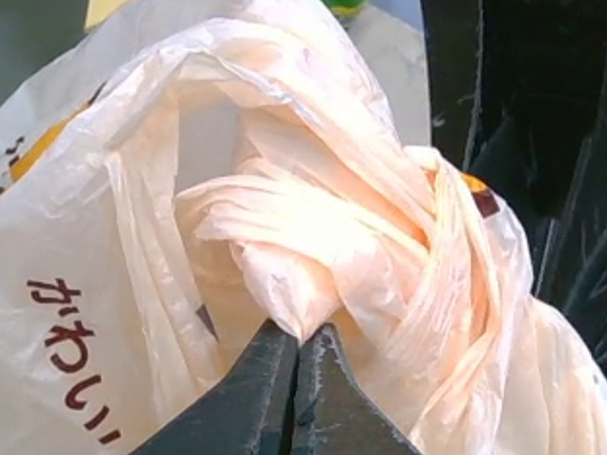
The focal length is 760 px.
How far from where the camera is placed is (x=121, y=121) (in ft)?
0.476

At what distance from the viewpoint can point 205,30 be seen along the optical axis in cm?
15.0

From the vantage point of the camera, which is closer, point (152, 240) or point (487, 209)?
point (152, 240)

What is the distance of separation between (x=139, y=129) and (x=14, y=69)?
32.8cm

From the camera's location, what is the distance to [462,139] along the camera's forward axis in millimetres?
207

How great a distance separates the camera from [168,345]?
142 mm

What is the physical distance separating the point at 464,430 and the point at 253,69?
0.081 metres

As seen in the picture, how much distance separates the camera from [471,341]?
154 millimetres

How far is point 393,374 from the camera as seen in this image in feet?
0.474

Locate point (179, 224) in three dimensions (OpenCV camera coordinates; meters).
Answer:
(-0.023, -0.001, 0.143)

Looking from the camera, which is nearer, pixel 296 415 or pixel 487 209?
pixel 296 415

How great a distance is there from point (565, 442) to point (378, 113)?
0.262 ft

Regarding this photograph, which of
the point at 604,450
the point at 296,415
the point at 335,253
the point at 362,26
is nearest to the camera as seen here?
the point at 296,415

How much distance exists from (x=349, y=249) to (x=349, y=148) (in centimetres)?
2.0

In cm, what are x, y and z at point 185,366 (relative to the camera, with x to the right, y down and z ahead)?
(-2.2, 2.6, 14.2)

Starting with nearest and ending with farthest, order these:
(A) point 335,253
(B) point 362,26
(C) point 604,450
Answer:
1. (A) point 335,253
2. (C) point 604,450
3. (B) point 362,26

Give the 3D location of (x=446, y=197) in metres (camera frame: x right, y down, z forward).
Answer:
(0.030, -0.006, 0.156)

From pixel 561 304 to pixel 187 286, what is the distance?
0.091 m

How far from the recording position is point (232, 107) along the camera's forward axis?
0.145m

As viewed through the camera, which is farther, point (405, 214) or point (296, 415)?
point (405, 214)

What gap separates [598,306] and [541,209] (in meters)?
0.049

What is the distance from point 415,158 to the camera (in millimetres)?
158

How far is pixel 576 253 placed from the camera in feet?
0.594
